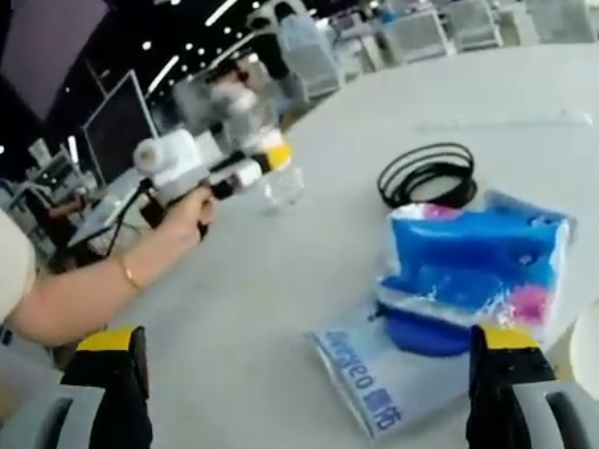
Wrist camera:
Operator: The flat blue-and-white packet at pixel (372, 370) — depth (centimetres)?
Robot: 16.4 centimetres.
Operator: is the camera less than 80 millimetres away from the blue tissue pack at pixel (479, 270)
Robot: No.
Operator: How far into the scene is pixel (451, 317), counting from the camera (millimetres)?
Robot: 157 millimetres.
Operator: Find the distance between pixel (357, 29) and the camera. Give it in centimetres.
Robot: 270.0 centimetres.
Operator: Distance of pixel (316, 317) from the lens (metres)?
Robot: 0.243 metres.
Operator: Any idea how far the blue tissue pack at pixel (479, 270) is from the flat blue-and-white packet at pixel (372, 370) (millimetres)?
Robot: 97 millimetres.
